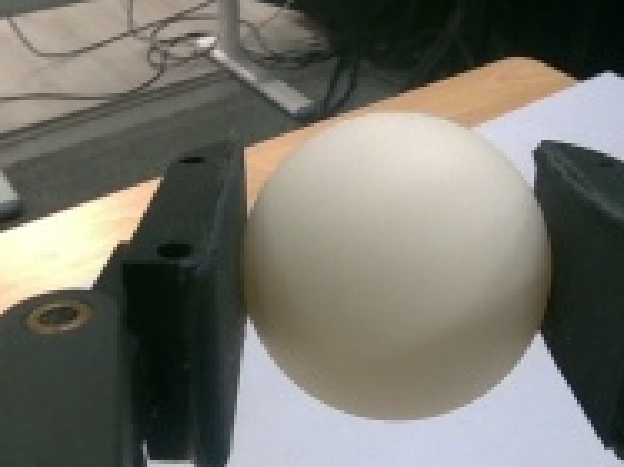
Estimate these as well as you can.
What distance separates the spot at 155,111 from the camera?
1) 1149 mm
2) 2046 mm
2
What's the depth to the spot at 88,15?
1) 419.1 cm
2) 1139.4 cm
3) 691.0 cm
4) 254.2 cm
4
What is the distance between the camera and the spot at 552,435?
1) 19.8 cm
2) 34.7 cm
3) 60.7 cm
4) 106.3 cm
2
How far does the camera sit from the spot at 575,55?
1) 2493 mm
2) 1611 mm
2
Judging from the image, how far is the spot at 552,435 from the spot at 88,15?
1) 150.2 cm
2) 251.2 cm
2
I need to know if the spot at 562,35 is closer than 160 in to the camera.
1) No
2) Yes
2
